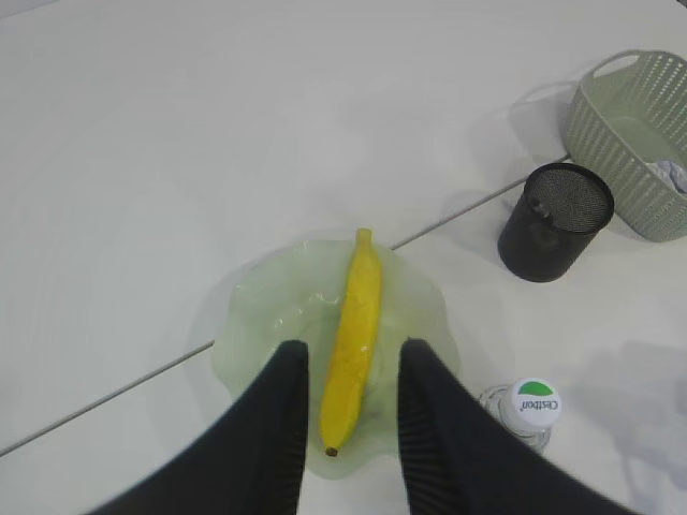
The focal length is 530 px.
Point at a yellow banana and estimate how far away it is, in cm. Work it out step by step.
Position in the image: (356, 335)
Edges: (331, 455), (373, 249)
Apparent size = sqrt((373 - 331)^2 + (455 - 249)^2) = 210 px
Actual size: about 18.7 cm
Distance from the camera = focal length * actual size / apparent size = 530 * 18.7 / 210 = 47.2 cm
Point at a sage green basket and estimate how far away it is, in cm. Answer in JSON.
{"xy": [628, 115], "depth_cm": 68.6}
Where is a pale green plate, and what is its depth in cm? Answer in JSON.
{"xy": [287, 299], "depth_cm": 53.4}
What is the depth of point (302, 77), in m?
0.726
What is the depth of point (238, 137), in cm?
67.0
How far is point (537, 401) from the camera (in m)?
0.330
